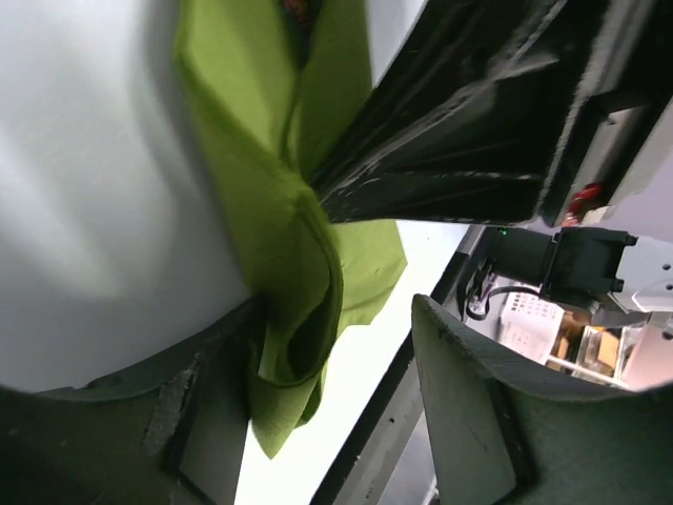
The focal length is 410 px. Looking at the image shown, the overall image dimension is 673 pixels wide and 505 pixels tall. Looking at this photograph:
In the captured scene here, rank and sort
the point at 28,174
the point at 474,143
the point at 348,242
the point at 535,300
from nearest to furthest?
the point at 28,174 < the point at 474,143 < the point at 348,242 < the point at 535,300

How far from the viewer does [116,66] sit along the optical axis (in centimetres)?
8.8

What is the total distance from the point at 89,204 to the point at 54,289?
0.020 meters

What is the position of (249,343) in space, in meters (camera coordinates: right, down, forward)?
(-0.027, 0.026, 0.124)

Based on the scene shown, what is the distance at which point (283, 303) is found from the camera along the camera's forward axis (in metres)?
0.144

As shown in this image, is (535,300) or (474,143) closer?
(474,143)

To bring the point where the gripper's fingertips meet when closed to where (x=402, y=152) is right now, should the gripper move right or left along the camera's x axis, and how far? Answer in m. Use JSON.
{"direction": "right", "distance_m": 0.021}

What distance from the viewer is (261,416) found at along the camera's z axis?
0.140 m

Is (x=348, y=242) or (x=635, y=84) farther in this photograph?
(x=348, y=242)

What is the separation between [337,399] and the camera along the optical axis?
0.247 m

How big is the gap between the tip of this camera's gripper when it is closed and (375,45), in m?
0.110

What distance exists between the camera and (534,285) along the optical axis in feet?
1.514

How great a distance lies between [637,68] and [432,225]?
0.699 feet

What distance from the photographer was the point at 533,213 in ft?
0.454

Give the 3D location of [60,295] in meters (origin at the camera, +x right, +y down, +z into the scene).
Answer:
(-0.063, 0.009, 0.091)

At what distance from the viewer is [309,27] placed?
12.8 cm

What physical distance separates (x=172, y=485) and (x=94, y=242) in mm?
56

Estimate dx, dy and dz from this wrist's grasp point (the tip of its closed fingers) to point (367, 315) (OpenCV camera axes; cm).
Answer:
(1.6, 1.4, 7.1)

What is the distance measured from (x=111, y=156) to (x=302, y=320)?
2.98 inches

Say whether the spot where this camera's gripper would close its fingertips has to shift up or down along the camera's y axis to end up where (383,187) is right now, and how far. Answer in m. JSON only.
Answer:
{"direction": "up", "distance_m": 0.041}

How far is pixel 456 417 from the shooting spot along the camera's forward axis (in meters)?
0.090

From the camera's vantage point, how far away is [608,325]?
0.429m

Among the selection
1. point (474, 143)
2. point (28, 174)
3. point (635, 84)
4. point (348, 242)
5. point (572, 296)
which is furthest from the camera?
point (572, 296)

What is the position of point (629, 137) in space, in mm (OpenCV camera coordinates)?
(77, -31, 108)

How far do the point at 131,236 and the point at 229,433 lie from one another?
0.182 feet

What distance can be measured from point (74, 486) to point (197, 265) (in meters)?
0.079
